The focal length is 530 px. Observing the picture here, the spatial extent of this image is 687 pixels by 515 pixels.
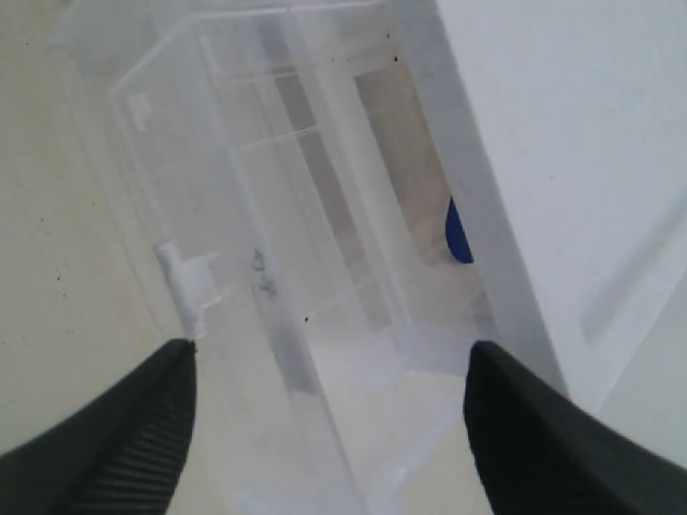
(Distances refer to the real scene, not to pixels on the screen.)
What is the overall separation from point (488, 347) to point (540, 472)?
3.7 centimetres

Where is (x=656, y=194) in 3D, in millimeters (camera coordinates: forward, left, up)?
(272, -160, 20)

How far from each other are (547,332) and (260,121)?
0.242 m

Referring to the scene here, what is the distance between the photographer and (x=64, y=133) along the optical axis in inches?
11.79

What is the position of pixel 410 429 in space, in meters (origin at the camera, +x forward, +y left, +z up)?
(0.436, -0.056, -0.160)

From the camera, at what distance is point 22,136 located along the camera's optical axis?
0.285 m

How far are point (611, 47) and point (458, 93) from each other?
134 millimetres

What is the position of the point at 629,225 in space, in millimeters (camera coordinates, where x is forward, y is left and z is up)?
(244, -132, 4)

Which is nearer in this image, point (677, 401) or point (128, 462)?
point (128, 462)

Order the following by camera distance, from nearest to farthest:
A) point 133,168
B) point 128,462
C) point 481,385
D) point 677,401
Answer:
1. point 128,462
2. point 481,385
3. point 133,168
4. point 677,401

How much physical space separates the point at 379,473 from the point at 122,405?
36.2 cm

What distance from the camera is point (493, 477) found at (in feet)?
0.326

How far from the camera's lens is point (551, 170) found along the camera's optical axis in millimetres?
202

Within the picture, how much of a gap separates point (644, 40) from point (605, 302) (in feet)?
0.542

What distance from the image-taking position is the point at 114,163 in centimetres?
31.4

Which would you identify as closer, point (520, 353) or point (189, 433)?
point (189, 433)

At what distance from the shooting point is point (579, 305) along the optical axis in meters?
0.204

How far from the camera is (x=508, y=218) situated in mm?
178

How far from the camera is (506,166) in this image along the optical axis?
17.9cm

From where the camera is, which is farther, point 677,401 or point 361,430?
point 677,401

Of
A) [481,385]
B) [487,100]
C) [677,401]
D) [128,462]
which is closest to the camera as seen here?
[128,462]

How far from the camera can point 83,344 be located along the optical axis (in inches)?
11.36

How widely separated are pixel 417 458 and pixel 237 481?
16.7 cm
